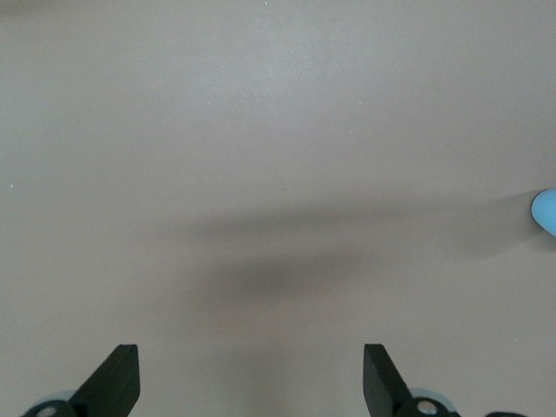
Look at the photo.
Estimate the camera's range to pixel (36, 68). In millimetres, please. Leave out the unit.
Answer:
512
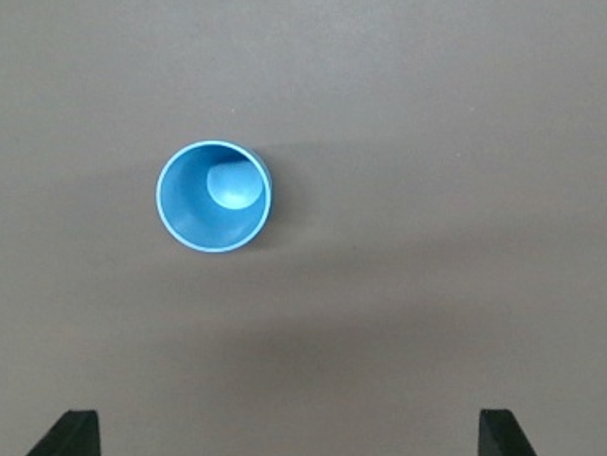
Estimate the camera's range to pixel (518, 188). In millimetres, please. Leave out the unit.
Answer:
550
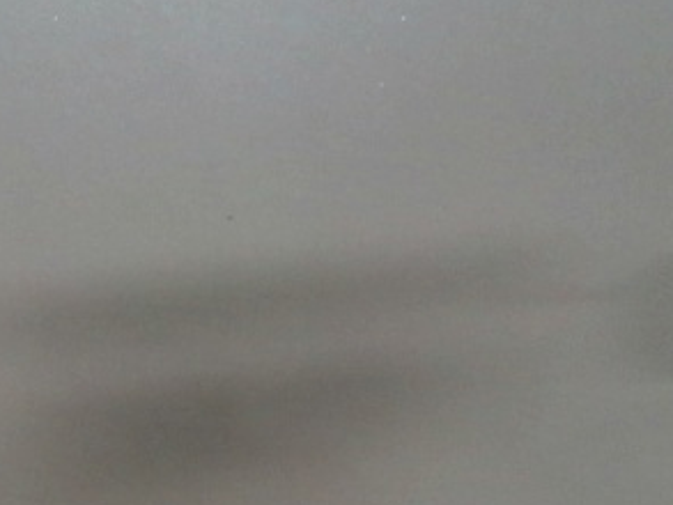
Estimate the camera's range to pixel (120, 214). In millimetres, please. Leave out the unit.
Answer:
537
